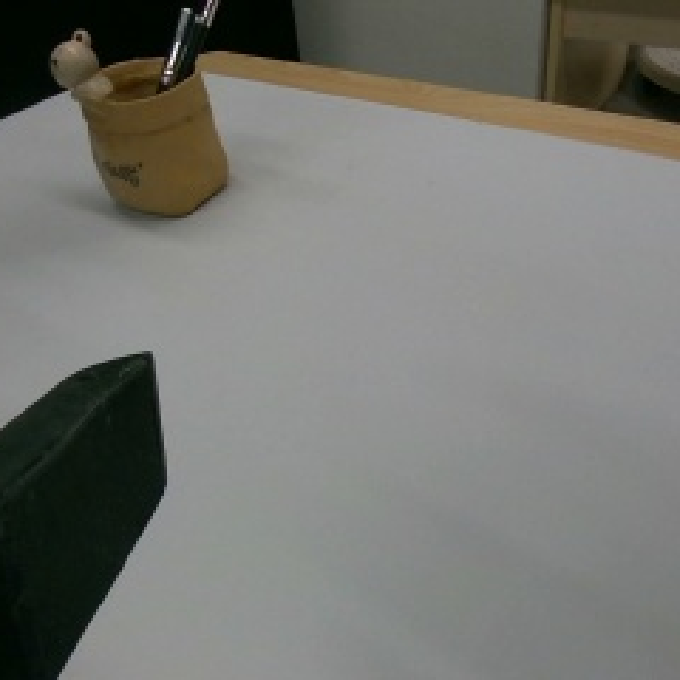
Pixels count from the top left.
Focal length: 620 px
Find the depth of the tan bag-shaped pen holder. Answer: The depth is 14.0 inches.
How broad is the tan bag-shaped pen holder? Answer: Something like 3.0 inches.
